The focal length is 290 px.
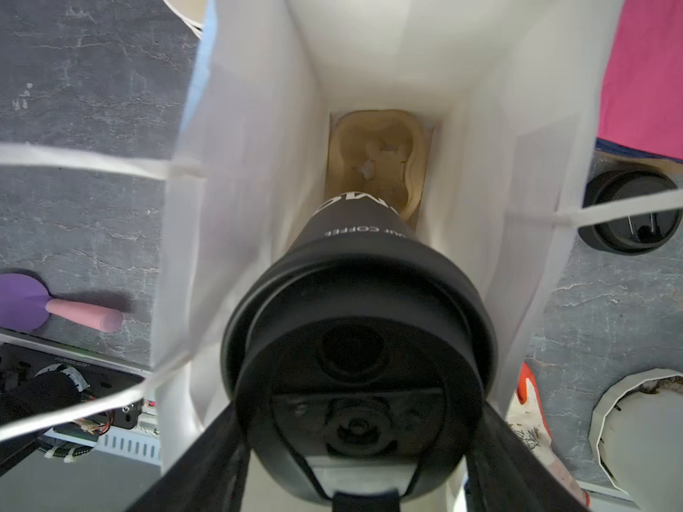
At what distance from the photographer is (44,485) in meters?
0.451

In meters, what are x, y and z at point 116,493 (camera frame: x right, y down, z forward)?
(-0.323, 0.320, 0.444)

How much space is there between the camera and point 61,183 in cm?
37.5

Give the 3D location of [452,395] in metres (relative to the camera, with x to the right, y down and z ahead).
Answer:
(0.029, 0.034, 0.074)

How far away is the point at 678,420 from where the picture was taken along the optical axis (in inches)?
12.06

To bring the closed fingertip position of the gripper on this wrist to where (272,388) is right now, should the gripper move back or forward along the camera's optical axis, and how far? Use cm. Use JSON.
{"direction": "back", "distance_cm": 1.8}

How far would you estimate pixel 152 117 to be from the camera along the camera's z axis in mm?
351

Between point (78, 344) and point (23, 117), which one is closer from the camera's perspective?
point (23, 117)

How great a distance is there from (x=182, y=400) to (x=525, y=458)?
11.1cm

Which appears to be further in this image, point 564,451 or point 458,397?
point 564,451

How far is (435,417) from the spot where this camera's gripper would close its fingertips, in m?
0.029

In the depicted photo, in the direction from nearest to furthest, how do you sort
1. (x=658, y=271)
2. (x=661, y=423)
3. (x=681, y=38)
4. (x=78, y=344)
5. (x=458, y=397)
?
(x=458, y=397)
(x=681, y=38)
(x=661, y=423)
(x=658, y=271)
(x=78, y=344)

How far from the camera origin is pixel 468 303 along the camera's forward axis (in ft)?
0.242

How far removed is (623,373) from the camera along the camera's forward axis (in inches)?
14.07

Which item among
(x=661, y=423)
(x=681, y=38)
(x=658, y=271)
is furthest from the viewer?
(x=658, y=271)

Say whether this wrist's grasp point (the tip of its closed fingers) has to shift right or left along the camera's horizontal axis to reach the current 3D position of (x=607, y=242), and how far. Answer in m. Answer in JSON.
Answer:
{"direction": "right", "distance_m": 0.292}

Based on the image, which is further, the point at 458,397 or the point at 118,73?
the point at 118,73

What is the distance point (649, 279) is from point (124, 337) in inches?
26.69

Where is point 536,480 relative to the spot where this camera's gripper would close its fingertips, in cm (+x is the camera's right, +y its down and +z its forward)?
(3.5, -0.6, -3.9)

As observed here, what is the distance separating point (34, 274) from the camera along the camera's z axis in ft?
1.308

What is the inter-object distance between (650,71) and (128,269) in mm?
615

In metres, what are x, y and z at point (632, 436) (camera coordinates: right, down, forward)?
(0.344, 0.200, 0.326)

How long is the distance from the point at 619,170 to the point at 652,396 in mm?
268

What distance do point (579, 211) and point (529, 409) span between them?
37.2 cm

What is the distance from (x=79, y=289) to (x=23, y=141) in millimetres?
181

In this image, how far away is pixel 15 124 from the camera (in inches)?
14.44

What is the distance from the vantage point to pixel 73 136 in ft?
1.192
